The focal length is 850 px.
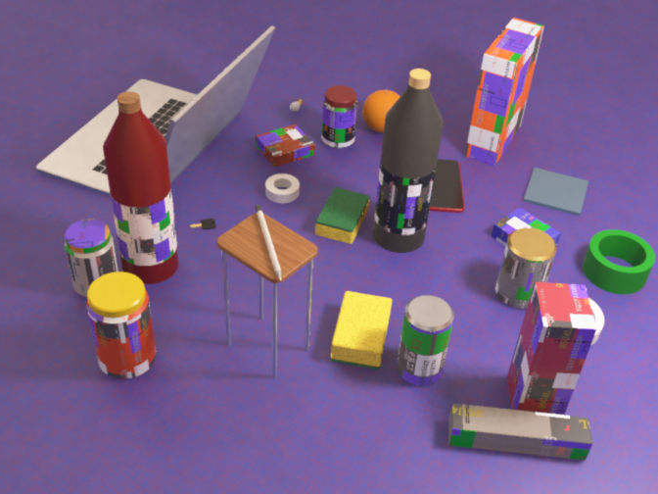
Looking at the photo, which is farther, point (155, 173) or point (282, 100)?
point (282, 100)

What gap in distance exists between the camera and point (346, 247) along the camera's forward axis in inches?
55.32

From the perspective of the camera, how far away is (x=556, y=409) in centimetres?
113.8

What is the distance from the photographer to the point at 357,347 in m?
1.193

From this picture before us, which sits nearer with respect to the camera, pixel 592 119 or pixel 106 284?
pixel 106 284

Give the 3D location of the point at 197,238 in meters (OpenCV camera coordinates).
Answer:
(-0.218, -0.014, 1.405)

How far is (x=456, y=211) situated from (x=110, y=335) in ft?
2.144

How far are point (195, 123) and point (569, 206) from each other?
66.9cm

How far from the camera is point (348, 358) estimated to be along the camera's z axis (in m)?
1.209

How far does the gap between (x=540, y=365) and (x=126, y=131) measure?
0.630 meters

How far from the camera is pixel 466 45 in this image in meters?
1.931

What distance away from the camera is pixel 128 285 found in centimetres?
112.4

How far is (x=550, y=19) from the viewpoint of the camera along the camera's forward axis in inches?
80.60

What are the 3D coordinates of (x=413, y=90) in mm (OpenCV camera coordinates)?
(123, -227, 1228)

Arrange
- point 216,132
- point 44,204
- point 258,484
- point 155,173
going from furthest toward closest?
point 216,132
point 44,204
point 155,173
point 258,484

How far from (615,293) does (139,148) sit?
771mm

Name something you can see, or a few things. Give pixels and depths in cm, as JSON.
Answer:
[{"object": "box", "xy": [285, 145], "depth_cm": 156.7}, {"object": "tile", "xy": [556, 191], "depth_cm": 153.2}, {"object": "jar", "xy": [121, 324], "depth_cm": 110.5}]

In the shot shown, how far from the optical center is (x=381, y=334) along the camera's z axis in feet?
3.979
